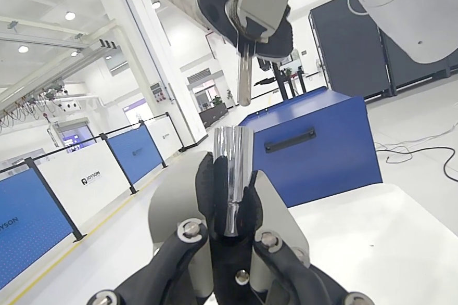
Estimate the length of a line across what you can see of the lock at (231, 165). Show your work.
True size ≈ 4.9 cm
Edges: (230, 234), (233, 126)
Size in the image = sqrt((233 - 230)^2 + (234 - 126)^2) = 108 px
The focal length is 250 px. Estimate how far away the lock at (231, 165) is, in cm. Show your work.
Distance from the camera = focal length * true size / size in the image = 250 * 4.9 / 108 = 11.3 cm
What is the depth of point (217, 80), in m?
7.579
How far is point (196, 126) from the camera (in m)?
6.925
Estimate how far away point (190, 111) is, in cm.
679.7
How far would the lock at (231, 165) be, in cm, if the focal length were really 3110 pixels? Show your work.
Distance from the camera = focal length * true size / size in the image = 3110 * 4.9 / 108 = 141.1 cm
